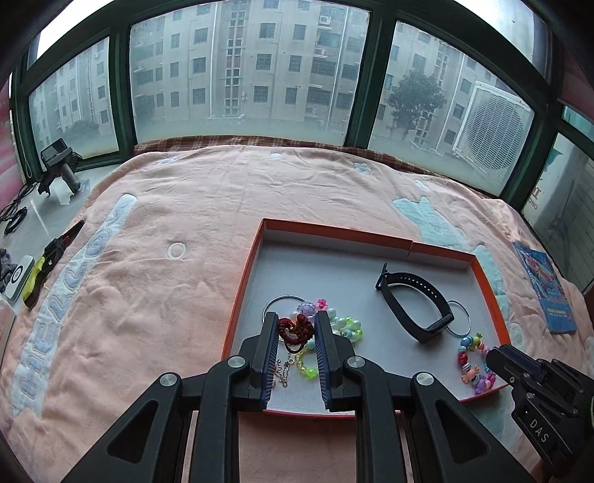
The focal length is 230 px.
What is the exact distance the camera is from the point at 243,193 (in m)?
0.333

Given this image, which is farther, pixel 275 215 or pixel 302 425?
pixel 275 215

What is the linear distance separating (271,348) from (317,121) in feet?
1.698

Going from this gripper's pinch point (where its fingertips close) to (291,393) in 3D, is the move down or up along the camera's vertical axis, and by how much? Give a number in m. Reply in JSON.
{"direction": "down", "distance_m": 0.070}

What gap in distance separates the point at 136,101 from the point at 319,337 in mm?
668

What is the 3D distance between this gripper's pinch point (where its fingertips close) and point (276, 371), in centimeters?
6.9

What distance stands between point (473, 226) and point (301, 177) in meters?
0.367

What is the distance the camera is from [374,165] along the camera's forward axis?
0.446m

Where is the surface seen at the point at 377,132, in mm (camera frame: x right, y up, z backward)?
(191, 302, -466)

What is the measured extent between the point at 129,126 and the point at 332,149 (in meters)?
0.536

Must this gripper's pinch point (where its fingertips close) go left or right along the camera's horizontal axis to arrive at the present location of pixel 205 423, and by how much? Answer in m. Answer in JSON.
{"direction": "left", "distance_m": 0.025}

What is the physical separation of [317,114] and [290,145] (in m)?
0.099

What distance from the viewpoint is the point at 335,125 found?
1.524 ft

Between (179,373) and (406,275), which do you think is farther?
(406,275)

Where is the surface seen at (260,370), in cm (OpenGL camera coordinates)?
(-1.3, -4.0, -7.4)

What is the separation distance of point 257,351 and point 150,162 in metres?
0.495

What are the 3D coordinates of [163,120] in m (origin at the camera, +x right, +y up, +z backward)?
(-0.342, 0.351, -0.427)

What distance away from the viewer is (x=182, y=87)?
37.4 cm

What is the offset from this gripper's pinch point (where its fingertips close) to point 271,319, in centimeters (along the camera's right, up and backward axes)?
(-1.3, 0.5, 2.2)

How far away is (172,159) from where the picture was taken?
40.2 cm

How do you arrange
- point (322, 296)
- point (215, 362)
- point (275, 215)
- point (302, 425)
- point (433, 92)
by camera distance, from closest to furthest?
point (302, 425) → point (215, 362) → point (322, 296) → point (275, 215) → point (433, 92)

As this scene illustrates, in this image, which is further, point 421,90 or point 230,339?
point 421,90

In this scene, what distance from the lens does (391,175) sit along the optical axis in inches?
17.00

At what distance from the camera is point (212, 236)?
0.866 feet

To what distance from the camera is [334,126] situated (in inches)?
18.39

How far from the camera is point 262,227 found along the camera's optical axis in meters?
0.245

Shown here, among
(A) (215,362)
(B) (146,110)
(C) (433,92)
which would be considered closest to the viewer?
(A) (215,362)
